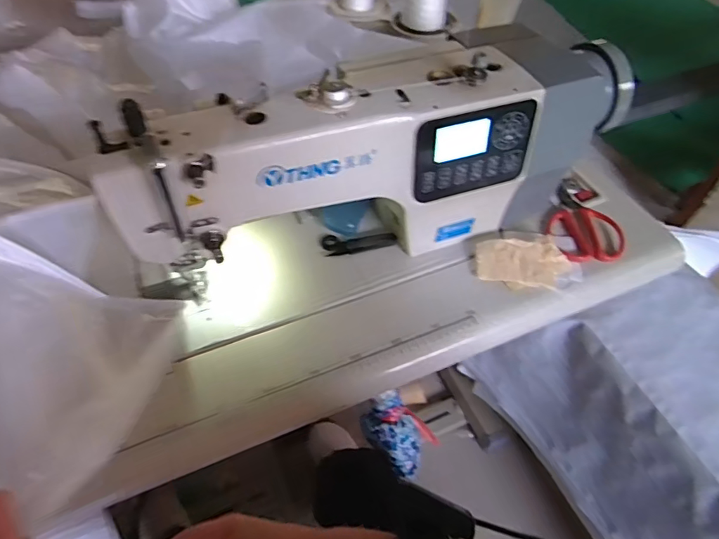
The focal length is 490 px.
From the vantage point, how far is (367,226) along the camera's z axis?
0.675 metres

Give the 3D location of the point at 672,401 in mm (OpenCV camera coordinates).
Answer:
(477, 201, 746)

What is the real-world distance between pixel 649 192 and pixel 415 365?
5.238 feet

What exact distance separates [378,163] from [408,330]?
0.202m

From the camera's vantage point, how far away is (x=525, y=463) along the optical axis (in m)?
1.162

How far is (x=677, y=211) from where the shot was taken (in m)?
1.740

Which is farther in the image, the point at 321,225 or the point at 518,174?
the point at 321,225

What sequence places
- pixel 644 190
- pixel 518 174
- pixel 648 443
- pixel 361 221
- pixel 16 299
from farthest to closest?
pixel 644 190 > pixel 648 443 > pixel 361 221 > pixel 518 174 > pixel 16 299

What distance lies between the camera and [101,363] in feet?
1.706

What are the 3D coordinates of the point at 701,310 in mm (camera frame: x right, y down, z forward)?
(608, 73, 863)

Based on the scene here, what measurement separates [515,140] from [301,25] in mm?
1041

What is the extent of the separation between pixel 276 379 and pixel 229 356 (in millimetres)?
60

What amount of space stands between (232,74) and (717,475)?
1358mm

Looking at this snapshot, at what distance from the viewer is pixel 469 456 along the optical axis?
1.223m

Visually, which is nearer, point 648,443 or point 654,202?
point 648,443

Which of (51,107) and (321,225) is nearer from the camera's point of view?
(321,225)

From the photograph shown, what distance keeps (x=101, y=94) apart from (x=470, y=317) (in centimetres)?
137.7

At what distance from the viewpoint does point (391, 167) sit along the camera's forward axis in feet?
1.718

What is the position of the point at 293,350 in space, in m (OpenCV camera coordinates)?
(-0.075, 0.092, 0.559)

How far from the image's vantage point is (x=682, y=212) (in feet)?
5.642

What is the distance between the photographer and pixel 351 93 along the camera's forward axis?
497mm

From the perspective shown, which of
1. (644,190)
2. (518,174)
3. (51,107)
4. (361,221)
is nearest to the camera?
(518,174)

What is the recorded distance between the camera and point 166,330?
0.566 m
